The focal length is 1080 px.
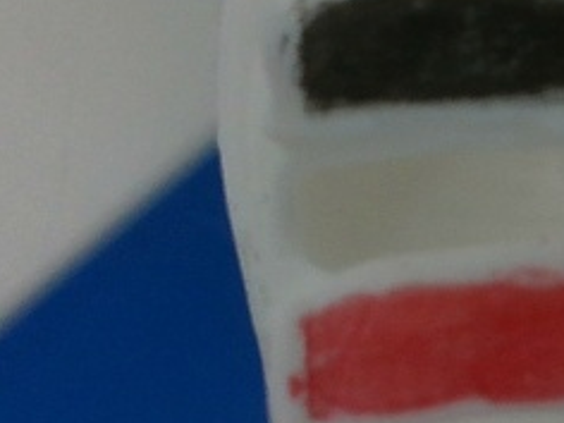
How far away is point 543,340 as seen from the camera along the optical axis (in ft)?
0.253

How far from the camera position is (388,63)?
0.273 feet

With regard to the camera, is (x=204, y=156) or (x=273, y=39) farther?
(x=204, y=156)

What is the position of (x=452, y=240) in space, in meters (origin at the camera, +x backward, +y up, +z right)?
(-0.085, -0.002, 0.014)

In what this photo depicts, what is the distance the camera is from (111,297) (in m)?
0.169

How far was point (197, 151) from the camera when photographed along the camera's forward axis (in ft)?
0.531

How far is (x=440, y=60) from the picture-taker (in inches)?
3.24

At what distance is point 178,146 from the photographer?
0.533ft

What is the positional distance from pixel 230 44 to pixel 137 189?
2.6 centimetres

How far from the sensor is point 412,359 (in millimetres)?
80

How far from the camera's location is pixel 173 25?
0.521ft

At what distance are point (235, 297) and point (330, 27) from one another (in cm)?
8.6

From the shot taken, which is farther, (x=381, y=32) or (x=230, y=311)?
(x=230, y=311)

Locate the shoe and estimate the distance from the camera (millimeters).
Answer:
[541,252], 80 millimeters

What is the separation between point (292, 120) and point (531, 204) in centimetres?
2.0

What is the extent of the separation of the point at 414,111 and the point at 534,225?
0.013 metres

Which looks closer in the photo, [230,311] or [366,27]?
[366,27]

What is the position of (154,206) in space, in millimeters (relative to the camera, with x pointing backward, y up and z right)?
(-165, 1, -19)
